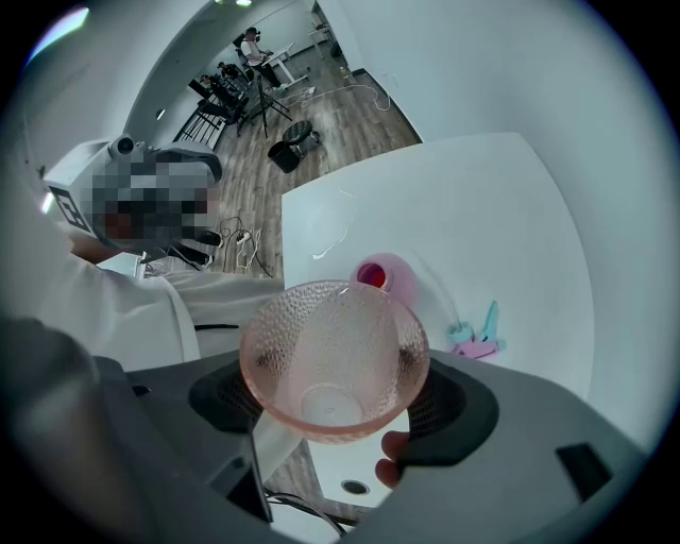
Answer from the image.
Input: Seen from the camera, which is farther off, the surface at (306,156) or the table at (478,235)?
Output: the surface at (306,156)
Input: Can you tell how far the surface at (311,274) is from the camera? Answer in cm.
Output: 31.4 cm
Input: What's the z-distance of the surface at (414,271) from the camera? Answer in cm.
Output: 24.1 cm
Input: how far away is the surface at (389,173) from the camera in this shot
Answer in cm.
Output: 28.5 cm
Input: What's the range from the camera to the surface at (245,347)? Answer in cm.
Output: 6.2 cm
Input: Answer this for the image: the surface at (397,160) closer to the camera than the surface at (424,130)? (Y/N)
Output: Y
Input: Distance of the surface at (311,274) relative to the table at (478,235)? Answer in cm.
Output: 30.6 cm
